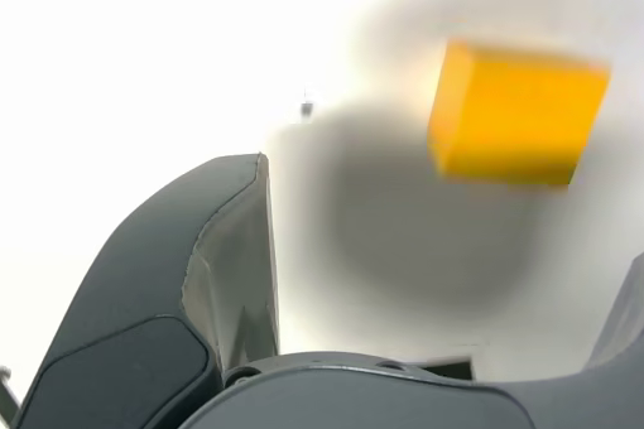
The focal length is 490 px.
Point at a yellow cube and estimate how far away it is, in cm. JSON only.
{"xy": [513, 115], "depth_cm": 15.3}
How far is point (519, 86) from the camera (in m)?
0.15
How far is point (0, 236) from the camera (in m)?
0.25
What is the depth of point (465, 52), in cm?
16.4
